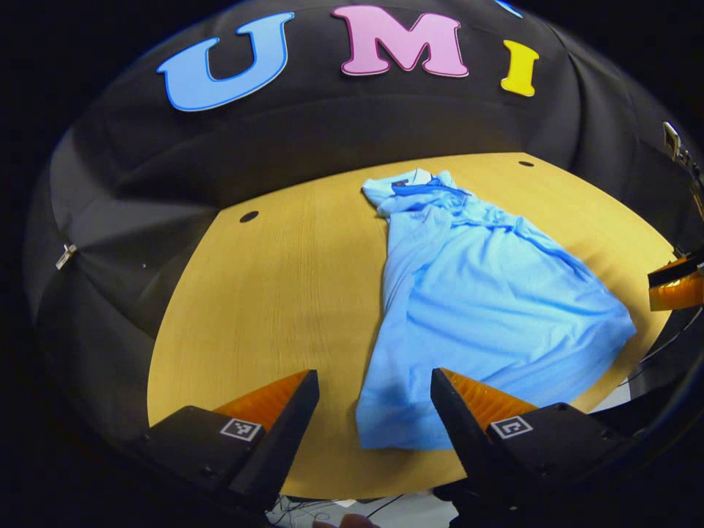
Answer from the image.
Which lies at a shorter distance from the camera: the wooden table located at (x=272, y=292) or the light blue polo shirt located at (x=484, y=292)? The light blue polo shirt.
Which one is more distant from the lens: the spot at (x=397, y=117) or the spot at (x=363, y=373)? The spot at (x=397, y=117).
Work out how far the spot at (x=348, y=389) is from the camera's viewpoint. Roughly 7.2 inches.
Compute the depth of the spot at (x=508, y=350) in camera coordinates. Roughly 6.6 inches.
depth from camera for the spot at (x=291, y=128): Roughly 18.0 inches.
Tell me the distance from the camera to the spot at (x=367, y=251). Roughly 12.9 inches.
